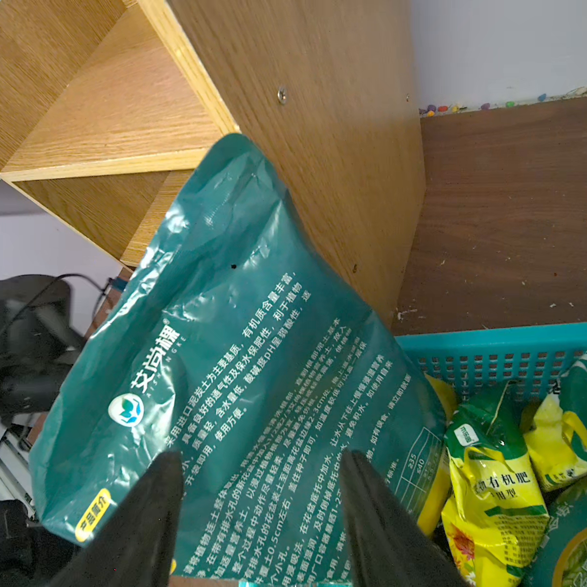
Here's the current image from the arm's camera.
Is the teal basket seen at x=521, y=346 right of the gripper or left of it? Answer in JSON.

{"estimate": "right"}

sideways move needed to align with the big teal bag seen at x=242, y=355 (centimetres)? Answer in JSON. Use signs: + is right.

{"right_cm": -0.8}

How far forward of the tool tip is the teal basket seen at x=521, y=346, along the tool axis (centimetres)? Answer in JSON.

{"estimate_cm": 14.7}

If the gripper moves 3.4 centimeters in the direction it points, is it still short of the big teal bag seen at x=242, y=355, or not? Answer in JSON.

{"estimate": true}

